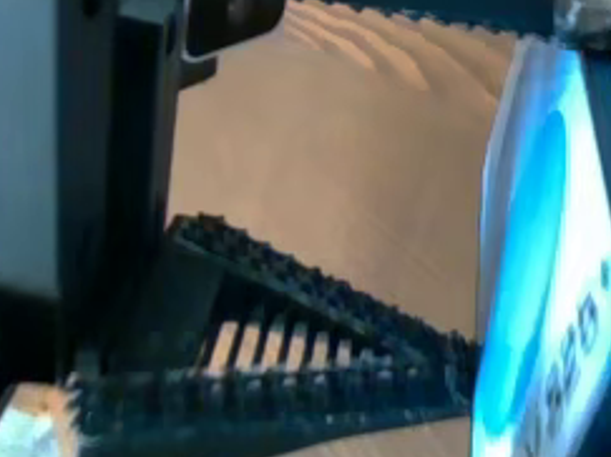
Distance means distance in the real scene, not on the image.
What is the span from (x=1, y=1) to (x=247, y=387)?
8.2 cm

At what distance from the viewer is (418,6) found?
0.103 metres

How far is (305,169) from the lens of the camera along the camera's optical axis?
500 millimetres

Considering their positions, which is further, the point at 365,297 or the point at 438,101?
the point at 438,101

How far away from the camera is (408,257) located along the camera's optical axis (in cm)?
37.9

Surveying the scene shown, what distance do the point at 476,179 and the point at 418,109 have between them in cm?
6.9

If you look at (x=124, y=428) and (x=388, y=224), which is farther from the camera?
(x=388, y=224)

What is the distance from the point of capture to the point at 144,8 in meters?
0.151

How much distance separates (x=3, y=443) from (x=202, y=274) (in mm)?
861

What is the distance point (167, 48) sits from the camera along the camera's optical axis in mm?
160

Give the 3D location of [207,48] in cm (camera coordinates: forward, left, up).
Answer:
(20.6, 2.2, 4.3)

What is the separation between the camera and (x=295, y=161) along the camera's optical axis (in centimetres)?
51.4

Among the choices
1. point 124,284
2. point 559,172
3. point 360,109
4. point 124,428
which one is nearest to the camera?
point 559,172

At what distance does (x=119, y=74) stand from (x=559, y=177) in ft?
0.264

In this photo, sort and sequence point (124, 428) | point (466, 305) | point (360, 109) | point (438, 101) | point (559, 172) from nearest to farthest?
point (559, 172) → point (124, 428) → point (466, 305) → point (438, 101) → point (360, 109)

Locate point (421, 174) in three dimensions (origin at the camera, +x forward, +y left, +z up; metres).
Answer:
(0.386, -0.056, 0.026)

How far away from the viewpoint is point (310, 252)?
46.9 centimetres

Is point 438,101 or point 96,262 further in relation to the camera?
point 438,101

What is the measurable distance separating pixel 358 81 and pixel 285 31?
5.25 inches

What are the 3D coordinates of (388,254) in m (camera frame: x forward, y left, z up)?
(0.395, -0.041, -0.013)

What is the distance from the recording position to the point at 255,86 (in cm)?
60.3

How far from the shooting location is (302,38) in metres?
0.550

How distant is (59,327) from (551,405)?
0.091 m
